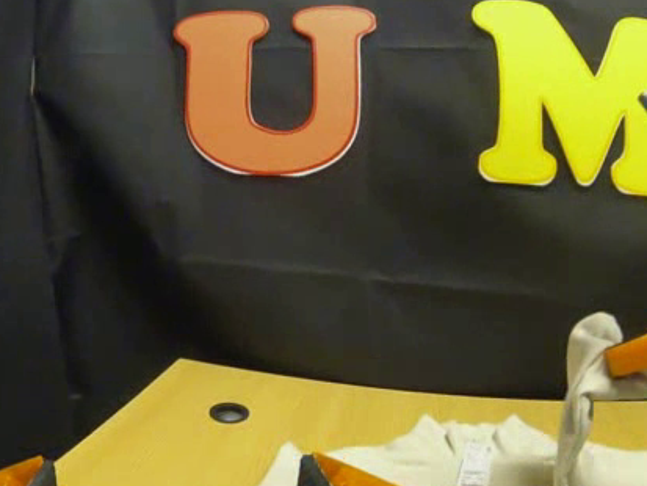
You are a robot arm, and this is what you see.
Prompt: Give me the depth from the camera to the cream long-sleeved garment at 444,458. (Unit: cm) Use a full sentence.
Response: Seen from the camera, the cream long-sleeved garment at 444,458 lies at a depth of 47.3 cm.

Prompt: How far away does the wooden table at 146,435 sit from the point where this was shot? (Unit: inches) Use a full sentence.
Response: In this image, the depth of the wooden table at 146,435 is roughly 19.7 in.

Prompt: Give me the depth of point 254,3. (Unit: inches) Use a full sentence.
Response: From where the picture was taken, point 254,3 is about 27.2 in away.

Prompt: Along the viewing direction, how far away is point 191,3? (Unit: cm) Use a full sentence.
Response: Looking through the camera, point 191,3 is about 70.3 cm away.

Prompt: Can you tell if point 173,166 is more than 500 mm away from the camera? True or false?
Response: True.

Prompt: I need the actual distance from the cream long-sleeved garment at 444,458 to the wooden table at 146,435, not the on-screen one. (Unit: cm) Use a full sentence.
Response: The distance separating the cream long-sleeved garment at 444,458 and the wooden table at 146,435 is roughly 33.0 cm.

